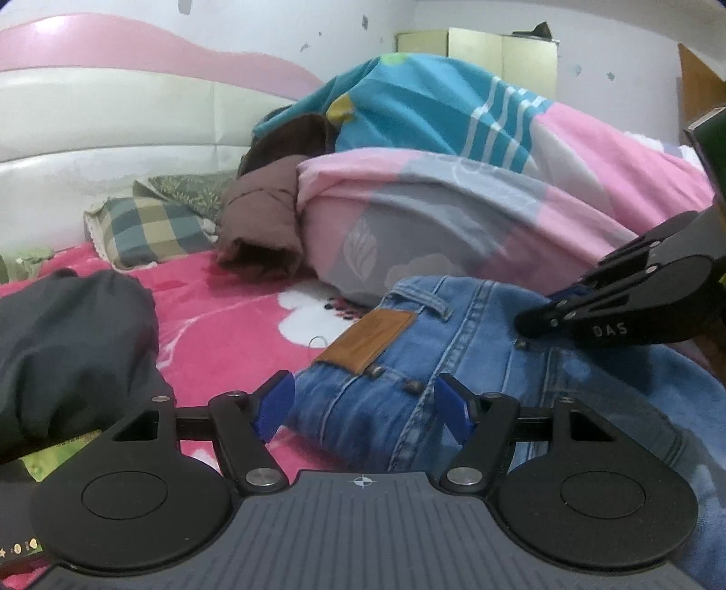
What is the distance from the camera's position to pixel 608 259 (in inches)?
7.18

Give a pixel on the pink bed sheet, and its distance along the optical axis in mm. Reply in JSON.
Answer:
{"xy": [218, 318], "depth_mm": 340}

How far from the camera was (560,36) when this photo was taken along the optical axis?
1.645 metres

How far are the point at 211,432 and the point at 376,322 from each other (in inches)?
5.56

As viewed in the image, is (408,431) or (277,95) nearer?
(408,431)

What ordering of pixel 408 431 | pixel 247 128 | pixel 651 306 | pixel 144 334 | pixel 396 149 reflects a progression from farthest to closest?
pixel 247 128 → pixel 396 149 → pixel 144 334 → pixel 408 431 → pixel 651 306

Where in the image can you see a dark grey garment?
[68, 345]

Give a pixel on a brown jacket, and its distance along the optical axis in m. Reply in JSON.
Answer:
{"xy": [259, 218], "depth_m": 0.385}

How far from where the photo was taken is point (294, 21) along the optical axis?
1.025 m

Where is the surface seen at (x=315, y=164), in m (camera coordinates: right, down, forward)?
(-0.061, -0.168, 0.402)

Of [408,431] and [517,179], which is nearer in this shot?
[408,431]

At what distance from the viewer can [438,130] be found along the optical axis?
13.81 inches

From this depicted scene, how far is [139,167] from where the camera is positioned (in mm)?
597

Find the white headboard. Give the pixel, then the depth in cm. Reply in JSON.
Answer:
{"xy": [114, 136], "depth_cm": 52.5}

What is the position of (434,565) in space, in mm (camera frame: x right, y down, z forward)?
(11, 42, 40)

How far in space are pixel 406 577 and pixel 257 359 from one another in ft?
0.836

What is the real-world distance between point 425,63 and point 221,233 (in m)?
0.352

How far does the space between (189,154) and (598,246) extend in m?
0.864

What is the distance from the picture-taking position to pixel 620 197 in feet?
0.794

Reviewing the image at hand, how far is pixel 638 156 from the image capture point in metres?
0.241

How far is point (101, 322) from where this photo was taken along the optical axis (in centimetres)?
19.2

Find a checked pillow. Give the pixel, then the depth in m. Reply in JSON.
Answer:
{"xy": [150, 232], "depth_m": 0.496}
